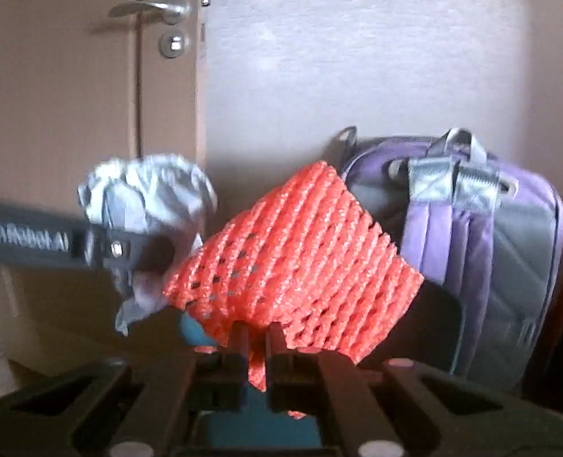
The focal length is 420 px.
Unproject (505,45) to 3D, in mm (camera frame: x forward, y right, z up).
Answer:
(530, 340, 273)

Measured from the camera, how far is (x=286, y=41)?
2.294 ft

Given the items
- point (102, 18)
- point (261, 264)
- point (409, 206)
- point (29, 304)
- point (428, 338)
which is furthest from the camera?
point (29, 304)

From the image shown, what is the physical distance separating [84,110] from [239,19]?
0.36 meters

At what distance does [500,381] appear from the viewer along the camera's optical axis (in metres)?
0.50

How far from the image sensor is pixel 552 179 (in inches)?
21.58

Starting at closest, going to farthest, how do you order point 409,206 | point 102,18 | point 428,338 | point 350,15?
point 428,338 < point 409,206 < point 350,15 < point 102,18

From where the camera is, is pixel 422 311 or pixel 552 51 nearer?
pixel 422 311

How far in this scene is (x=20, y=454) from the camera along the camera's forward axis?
4.8 cm

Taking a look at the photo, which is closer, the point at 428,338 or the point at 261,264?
the point at 261,264

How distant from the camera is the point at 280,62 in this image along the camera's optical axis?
71.7 cm

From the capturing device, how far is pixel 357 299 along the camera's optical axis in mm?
141

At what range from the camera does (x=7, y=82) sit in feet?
2.64

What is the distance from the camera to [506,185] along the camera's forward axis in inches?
16.61

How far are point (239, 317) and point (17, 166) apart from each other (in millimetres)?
983

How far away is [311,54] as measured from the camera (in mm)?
685

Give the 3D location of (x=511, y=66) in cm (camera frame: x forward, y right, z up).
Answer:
(53.5, 34.8, 24.2)

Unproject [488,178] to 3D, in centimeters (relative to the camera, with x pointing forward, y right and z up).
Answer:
(42.5, 22.8, 5.5)

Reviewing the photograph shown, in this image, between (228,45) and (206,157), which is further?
(206,157)

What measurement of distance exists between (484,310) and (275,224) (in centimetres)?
39.2

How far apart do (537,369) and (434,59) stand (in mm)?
493

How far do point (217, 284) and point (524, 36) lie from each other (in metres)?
0.62
